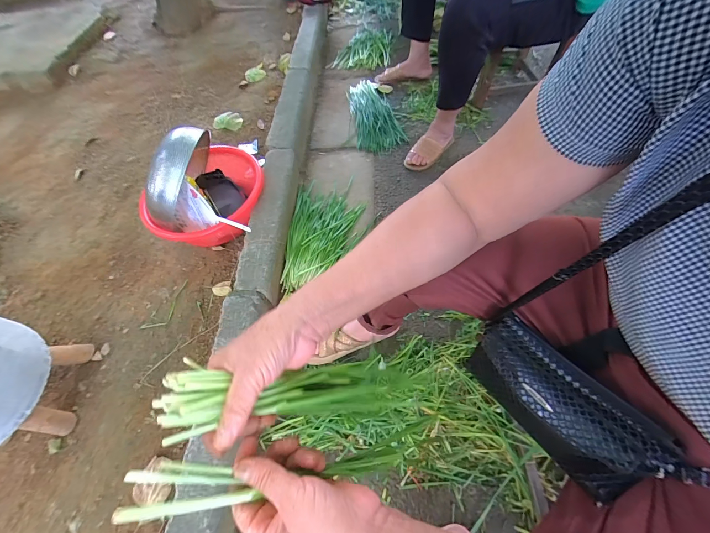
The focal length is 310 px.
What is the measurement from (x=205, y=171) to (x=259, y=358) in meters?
0.965

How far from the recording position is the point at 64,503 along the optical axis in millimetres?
655

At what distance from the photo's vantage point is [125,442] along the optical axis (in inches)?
27.38

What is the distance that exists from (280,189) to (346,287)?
0.713m

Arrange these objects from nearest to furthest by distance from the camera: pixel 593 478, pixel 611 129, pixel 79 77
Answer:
pixel 611 129
pixel 593 478
pixel 79 77

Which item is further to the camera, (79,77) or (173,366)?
(79,77)

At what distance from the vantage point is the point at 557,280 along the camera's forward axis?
11.14 inches

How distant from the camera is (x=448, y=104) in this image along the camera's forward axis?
37.18 inches

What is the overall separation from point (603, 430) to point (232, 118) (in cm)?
147.4

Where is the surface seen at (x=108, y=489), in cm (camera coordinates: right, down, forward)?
(-52.6, 47.4, 66.1)

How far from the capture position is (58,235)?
1.062m

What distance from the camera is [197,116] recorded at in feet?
4.482

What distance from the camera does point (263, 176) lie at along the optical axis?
0.933 m

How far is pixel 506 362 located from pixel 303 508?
0.272 metres

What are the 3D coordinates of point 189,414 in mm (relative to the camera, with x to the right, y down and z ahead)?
(-129, 116, 243)

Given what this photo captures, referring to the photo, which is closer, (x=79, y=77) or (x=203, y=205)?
(x=203, y=205)

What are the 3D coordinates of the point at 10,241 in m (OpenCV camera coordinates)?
(-1.169, -0.085, 1.055)

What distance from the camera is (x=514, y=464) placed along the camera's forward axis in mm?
607

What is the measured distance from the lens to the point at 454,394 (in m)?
0.662

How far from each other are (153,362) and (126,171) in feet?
2.703

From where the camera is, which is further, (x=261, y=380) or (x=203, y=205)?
(x=203, y=205)

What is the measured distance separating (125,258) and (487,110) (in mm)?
1372

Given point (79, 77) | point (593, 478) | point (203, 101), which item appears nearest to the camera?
point (593, 478)
